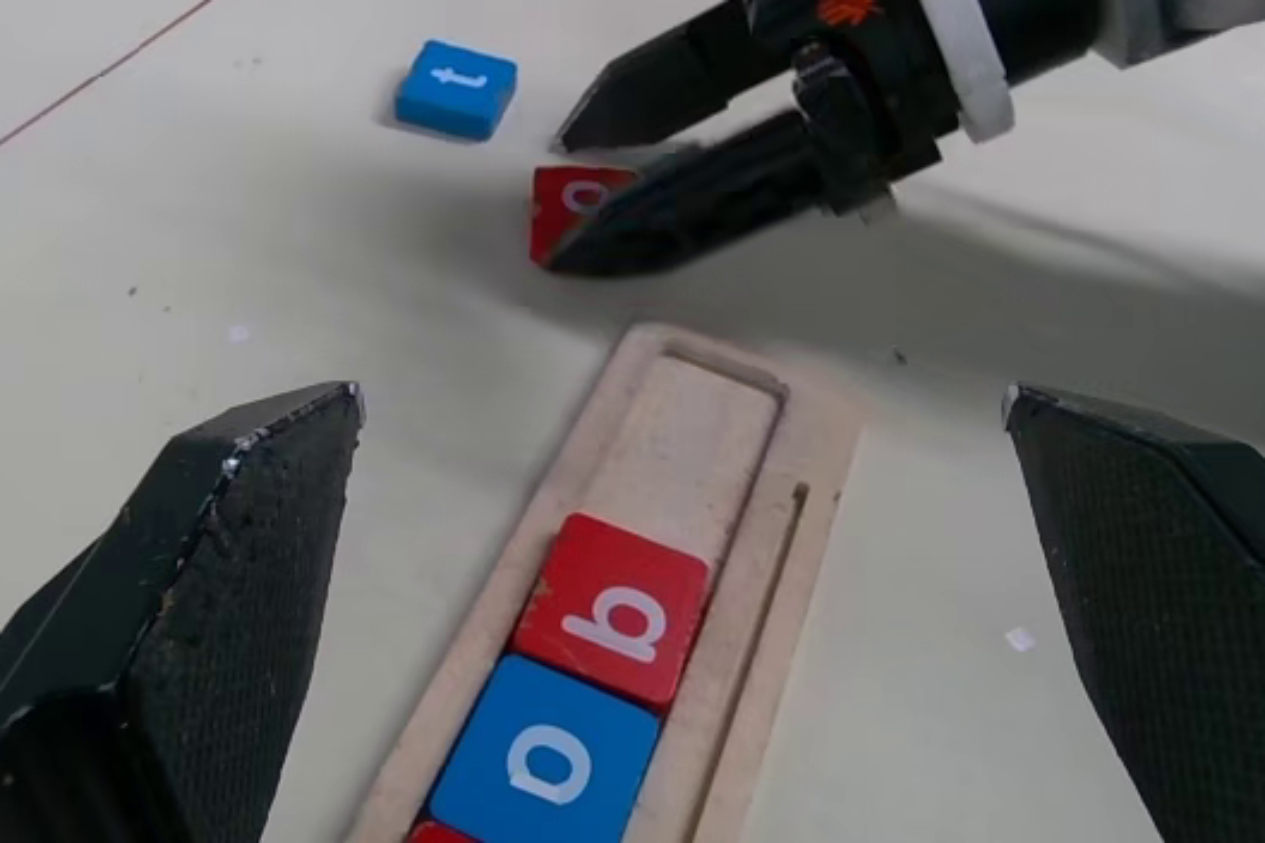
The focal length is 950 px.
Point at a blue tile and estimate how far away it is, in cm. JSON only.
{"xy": [542, 774], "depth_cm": 15.7}
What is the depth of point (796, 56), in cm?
21.2
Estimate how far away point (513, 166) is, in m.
0.270
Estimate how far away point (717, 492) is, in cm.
20.5
